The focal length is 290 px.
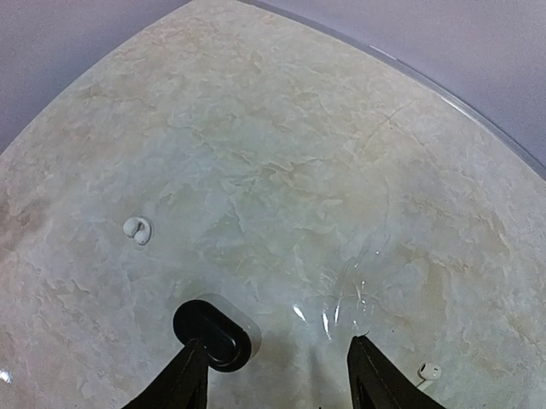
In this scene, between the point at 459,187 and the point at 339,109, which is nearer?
the point at 459,187

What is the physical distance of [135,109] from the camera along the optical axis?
0.32 meters

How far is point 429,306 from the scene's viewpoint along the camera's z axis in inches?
8.37

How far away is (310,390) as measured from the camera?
0.19m

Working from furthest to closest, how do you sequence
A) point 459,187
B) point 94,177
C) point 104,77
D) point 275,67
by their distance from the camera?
point 104,77
point 275,67
point 94,177
point 459,187

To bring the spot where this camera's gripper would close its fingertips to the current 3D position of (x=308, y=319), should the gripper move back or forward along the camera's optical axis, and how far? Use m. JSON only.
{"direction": "forward", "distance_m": 0.124}

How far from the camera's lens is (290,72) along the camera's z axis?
330mm

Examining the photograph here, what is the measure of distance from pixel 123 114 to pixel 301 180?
0.24 metres

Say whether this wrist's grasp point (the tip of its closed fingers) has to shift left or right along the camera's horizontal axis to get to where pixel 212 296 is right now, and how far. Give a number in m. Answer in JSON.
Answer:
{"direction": "left", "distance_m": 0.052}

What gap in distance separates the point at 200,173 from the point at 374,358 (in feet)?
0.79

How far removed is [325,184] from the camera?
0.27m

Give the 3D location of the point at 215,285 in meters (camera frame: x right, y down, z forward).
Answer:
(-0.049, 0.068, 0.233)

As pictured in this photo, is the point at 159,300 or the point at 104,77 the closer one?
the point at 159,300

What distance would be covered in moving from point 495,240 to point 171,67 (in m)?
0.44

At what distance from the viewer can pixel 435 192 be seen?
0.26 metres

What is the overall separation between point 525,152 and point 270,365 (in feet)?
1.26

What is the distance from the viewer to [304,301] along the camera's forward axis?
0.733 ft

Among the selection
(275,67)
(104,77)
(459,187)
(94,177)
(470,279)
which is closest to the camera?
(470,279)

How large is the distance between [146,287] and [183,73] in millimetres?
269

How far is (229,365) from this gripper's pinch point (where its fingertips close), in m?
0.12

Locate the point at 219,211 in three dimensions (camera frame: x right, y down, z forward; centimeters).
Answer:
(-4.9, 0.8, 26.0)

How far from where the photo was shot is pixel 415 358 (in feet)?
0.64

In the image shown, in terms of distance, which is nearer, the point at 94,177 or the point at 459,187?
the point at 459,187

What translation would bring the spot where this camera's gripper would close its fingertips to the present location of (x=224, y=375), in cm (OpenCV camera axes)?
(-4.1, 8.4, 10.8)

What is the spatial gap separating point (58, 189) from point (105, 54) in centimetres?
29.8

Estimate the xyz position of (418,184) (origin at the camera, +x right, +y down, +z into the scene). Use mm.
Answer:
(140, -18, 259)

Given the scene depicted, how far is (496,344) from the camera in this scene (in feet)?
0.62
